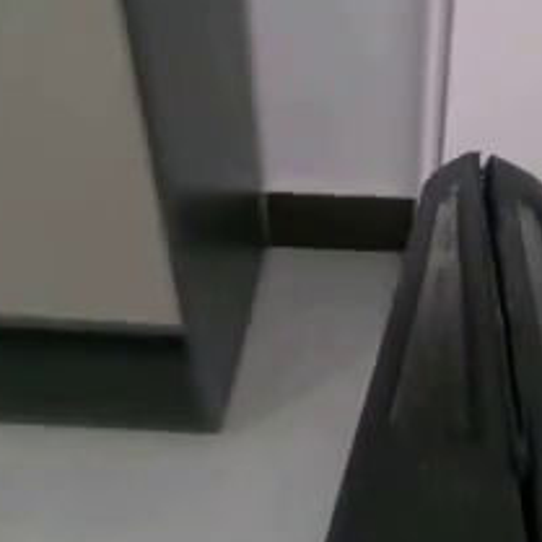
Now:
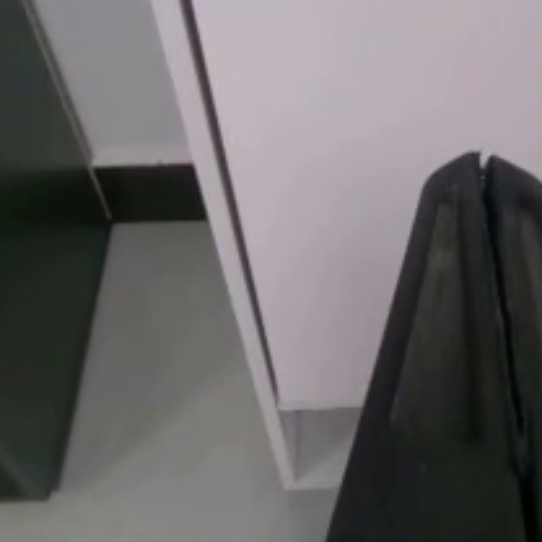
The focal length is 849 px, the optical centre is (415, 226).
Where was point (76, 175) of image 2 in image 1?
[251, 197]
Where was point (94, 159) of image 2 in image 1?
[268, 185]
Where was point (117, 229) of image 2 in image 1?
[274, 251]
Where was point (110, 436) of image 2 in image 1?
[267, 400]
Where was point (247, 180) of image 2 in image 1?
[456, 127]
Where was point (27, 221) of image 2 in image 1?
[232, 210]
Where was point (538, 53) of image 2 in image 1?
out of view
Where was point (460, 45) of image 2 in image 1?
out of view
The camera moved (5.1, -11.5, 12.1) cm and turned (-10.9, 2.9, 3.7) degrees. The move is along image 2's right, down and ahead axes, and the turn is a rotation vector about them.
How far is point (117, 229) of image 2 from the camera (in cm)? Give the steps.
In image 1: (274, 251)
Lens distortion: small
Corrected for the turn = (274, 251) rotated by (10.9, -2.9, -3.7) degrees = (224, 99)
Disparity in y = 99 − 229 = -130 px
Pixels from centre = 99 − 226 = -127 px
Depth = (focal length × move down − pixels from centre × move ahead) / disparity = (849 × (-11.5) − (-127) × 12.1) / (-130) = (-9763.5 − (-1536.7)) / (-130) = -8226.8 / (-130) = 63.3 cm
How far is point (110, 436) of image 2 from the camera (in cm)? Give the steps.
In image 1: (267, 400)
Lens distortion: small
Corrected for the turn = (267, 400) rotated by (10.9, -2.9, -3.7) degrees = (232, 247)
Disparity in y = 247 − 436 = -189 px
Pixels from centre = 247 − 226 = 21 px
Depth = (focal length × move down − pixels from centre × move ahead) / disparity = (849 × (-11.5) − 21 × 12.1) / (-189) = (-9763.5 − 254.1) / (-189) = -10017.6 / (-189) = 53.0 cm
